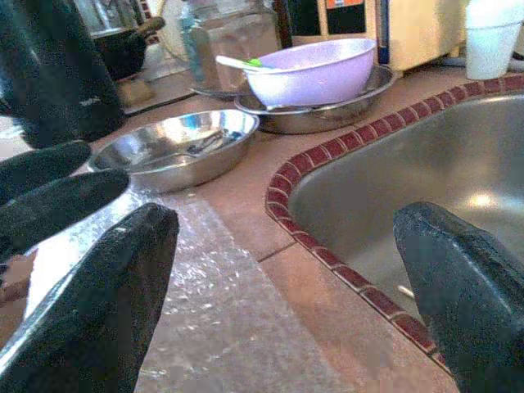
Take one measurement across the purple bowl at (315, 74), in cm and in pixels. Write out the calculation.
Physical size ~ 12.6 cm
Opposite edges: (249, 85), (371, 65)
Size in pixels = sqrt((371 - 249)**2 + (85 - 65)**2) = 124 px
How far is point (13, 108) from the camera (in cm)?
43.3
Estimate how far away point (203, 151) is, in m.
0.328
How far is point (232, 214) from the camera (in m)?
0.232
